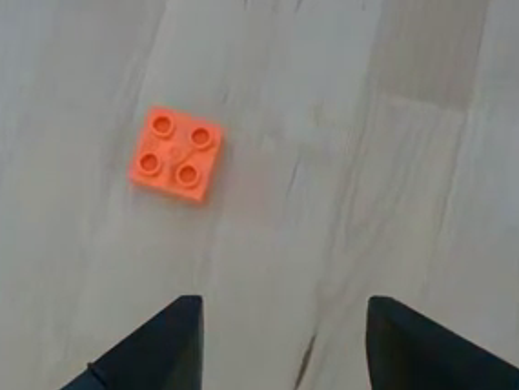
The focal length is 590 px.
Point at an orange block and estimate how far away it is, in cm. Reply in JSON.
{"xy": [181, 139], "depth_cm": 23.7}
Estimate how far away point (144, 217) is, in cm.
25.1
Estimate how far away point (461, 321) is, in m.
0.246
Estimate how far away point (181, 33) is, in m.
0.261
